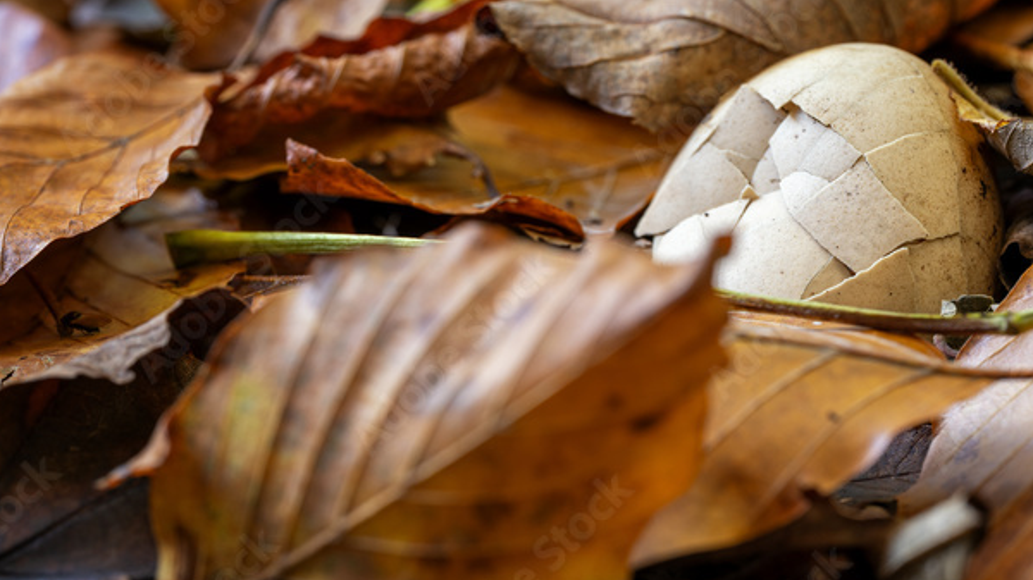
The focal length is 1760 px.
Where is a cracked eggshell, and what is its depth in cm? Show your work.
Location: (837, 185)
Endpoints: (668, 174), (995, 198)
Size in pixels = sqrt((995 - 668)^2 + (198 - 174)^2) = 328 px
True size ≈ 3.0 cm
Distance from the camera = focal length * true size / size in pixels = 1760 * 3.0 / 328 = 16.1 cm
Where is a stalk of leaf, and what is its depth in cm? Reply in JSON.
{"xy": [796, 308], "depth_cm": 15.0}
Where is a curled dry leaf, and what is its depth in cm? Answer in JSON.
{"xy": [432, 455], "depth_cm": 12.6}
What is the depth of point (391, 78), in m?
0.187
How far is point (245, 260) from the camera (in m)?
0.176
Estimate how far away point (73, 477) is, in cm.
14.6
